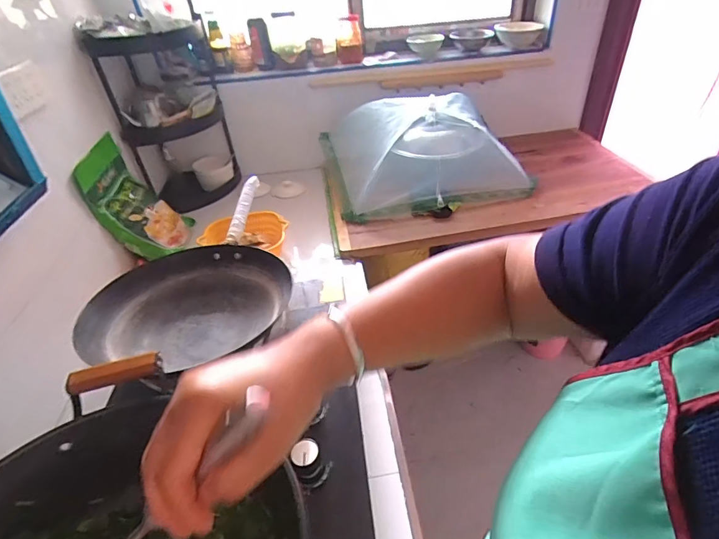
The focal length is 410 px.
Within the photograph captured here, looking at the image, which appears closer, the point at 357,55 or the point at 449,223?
the point at 449,223

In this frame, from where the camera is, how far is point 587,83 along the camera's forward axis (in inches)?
65.00

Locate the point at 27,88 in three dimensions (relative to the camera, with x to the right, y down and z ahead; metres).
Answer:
(-0.639, -0.352, 0.847)

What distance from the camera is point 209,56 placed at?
1.37 m

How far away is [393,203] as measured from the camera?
1.25 meters

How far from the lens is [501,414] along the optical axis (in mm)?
599

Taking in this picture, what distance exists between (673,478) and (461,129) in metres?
1.23

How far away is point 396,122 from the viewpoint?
3.984 feet

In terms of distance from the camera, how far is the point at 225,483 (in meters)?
0.23

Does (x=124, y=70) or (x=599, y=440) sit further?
(x=124, y=70)

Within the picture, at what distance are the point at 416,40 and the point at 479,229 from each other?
783mm

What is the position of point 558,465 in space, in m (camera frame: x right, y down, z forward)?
(0.111, 0.109, 0.218)

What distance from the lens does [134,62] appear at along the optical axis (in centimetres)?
122.2

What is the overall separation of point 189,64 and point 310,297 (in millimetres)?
968

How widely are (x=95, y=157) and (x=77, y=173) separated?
10.1 centimetres

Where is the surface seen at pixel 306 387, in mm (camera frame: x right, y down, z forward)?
(-32, 75, 262)

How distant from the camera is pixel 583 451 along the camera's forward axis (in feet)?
0.68

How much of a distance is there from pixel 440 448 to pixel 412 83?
1.24 metres

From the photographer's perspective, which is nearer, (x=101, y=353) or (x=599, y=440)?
(x=599, y=440)

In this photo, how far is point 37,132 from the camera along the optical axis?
3.608 ft

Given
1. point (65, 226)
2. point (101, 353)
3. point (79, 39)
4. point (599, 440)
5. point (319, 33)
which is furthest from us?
point (319, 33)

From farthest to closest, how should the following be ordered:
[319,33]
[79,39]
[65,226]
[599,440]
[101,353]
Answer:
[319,33] → [79,39] → [65,226] → [101,353] → [599,440]

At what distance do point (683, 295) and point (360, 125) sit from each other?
1.25 meters
